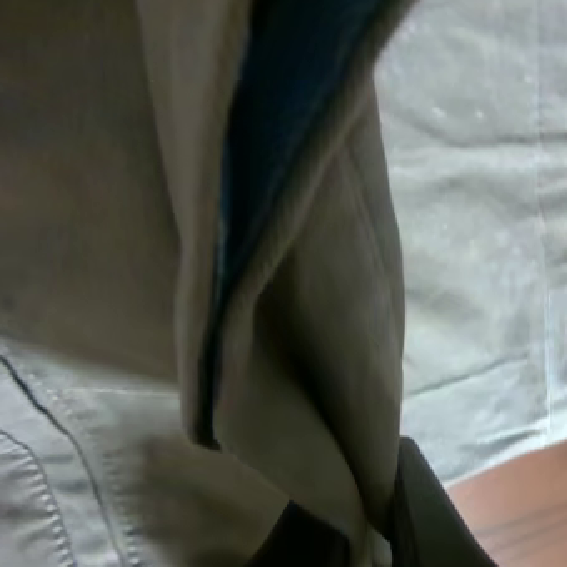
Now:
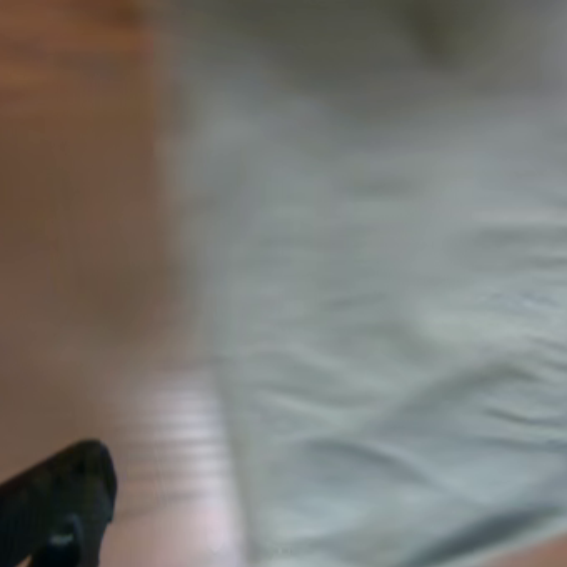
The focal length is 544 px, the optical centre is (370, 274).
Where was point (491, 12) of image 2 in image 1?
out of view
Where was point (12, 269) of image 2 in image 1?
out of view
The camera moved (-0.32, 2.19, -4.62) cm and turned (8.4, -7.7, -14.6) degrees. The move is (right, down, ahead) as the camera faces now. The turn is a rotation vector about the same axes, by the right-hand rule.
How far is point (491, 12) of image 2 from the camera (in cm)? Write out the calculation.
Same point in image 1: out of view, so can't triangulate
Depth ≈ 21.4 cm
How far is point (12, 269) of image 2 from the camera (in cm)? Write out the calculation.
Same point in image 1: out of view, so can't triangulate
Depth ≈ 21.0 cm
